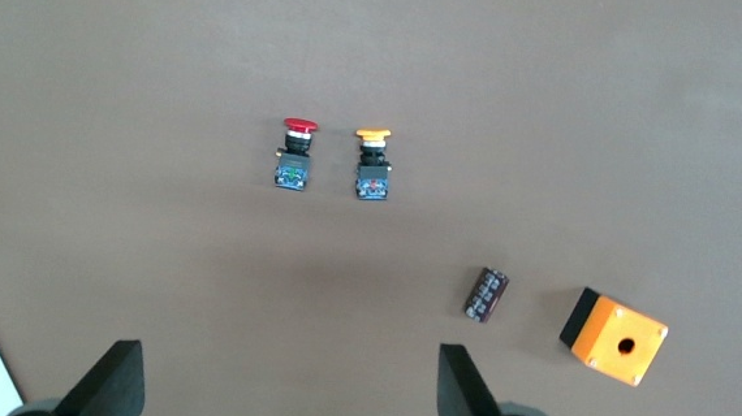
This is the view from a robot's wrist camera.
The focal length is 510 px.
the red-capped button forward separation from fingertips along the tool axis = 402 mm
